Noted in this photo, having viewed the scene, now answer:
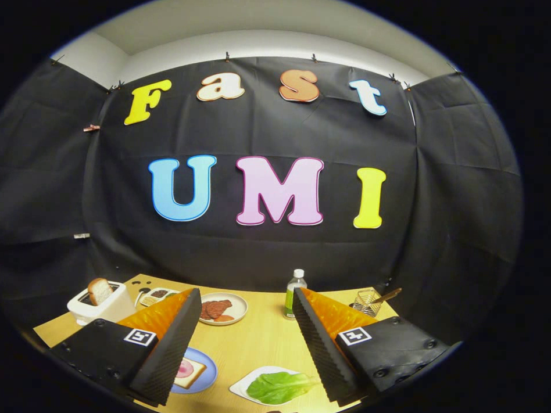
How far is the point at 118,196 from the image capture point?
0.752 meters

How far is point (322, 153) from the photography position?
79.1cm

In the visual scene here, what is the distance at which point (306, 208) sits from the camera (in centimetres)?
78.4

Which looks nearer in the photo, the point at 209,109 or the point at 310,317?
the point at 310,317

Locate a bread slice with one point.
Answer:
(188, 372)

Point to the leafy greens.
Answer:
(279, 387)

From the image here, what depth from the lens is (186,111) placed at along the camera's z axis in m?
0.753

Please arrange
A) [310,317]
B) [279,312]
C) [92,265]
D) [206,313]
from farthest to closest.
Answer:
[92,265]
[279,312]
[206,313]
[310,317]

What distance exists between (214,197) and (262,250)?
32.8cm

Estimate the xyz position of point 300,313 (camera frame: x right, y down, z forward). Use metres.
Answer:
(0.020, 0.085, 0.112)

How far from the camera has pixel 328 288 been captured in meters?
0.799

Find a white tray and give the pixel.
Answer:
(241,385)

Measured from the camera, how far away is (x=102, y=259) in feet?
2.412

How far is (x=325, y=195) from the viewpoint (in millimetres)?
790

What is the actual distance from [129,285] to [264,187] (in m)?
0.808

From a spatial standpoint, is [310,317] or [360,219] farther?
[360,219]

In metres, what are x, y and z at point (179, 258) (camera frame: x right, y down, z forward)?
(-0.437, 0.277, 0.769)

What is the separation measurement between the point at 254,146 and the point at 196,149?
260 millimetres

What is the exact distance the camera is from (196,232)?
2.513 ft

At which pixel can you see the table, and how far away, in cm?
(258,340), 41.2 cm

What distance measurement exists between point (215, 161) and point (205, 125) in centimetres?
22.1

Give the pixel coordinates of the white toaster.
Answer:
[97,308]
